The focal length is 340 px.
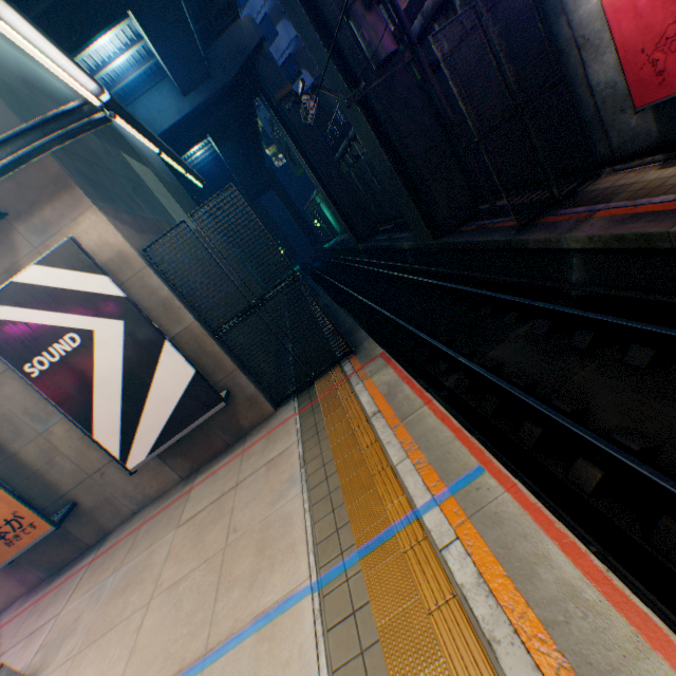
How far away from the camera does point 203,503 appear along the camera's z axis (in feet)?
23.1

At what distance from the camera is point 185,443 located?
28.0 ft

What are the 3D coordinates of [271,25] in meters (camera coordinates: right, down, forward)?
(-5.11, -24.17, 26.17)

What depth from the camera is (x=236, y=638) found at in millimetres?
3896

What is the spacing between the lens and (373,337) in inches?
441

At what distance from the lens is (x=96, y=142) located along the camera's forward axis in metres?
10.0

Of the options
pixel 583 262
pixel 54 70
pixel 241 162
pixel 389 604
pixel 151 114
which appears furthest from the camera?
pixel 241 162

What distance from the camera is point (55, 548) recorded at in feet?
28.4

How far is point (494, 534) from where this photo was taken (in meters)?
3.17

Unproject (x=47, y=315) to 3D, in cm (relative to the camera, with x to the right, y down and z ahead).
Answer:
(-561, -44, 651)

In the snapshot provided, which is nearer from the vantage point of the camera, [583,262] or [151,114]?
[583,262]

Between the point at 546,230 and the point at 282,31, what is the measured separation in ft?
93.9

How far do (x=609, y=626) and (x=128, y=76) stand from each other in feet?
88.2

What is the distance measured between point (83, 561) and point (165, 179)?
15810 mm

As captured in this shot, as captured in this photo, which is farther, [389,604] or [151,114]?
[151,114]

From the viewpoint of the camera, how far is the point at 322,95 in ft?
88.4

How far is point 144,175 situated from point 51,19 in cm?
453

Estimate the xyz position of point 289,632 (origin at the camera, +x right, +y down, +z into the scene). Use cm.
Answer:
(-51, 310, 356)

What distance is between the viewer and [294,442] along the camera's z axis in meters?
6.85

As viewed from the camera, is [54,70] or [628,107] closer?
[54,70]

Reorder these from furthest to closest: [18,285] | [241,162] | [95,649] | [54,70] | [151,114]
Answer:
[241,162], [151,114], [18,285], [95,649], [54,70]

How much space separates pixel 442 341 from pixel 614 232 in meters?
4.11

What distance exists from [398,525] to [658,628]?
2190mm
